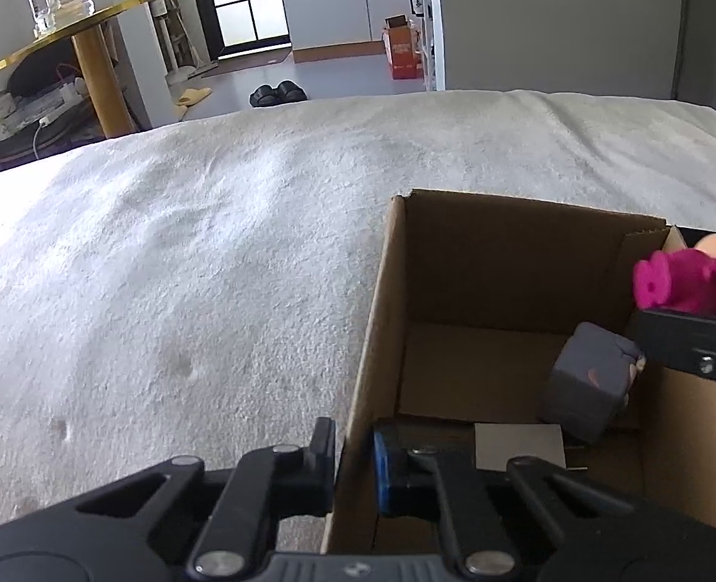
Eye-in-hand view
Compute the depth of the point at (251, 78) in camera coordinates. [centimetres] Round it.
Its depth is about 245 centimetres.

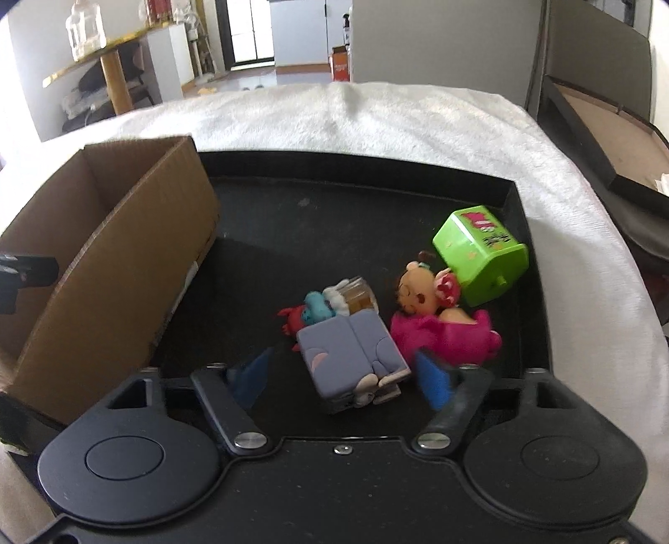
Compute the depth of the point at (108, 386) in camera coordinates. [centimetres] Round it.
Its depth is about 13 centimetres.

